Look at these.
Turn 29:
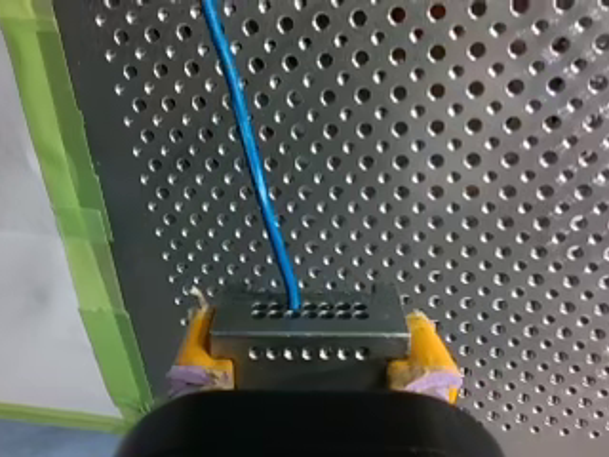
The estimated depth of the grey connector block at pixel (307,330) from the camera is 11.6 centimetres.
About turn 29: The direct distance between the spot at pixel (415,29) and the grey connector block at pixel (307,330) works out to 23.0 centimetres.
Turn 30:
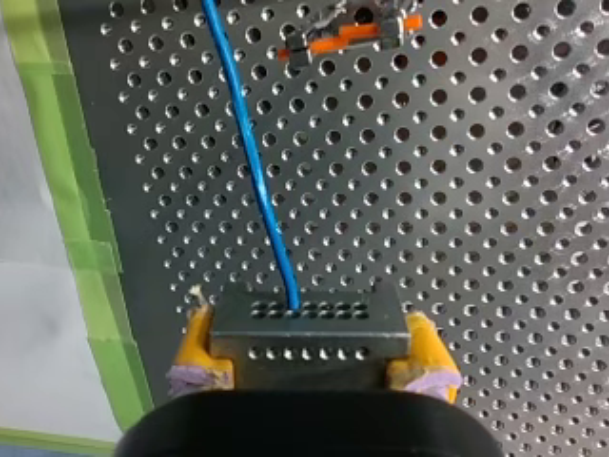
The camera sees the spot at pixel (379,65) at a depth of 31.3 centimetres.
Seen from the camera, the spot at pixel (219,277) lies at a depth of 40.6 centimetres.
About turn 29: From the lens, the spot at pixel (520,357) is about 38.5 centimetres away.
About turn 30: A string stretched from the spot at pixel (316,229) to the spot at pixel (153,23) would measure 15.5 centimetres.
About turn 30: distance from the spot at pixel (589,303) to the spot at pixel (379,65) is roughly 19.3 centimetres
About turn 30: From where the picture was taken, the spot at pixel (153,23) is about 33.1 centimetres away.
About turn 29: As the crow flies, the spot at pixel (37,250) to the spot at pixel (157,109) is 16.8 centimetres.
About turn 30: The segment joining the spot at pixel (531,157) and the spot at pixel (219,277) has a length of 21.8 centimetres.
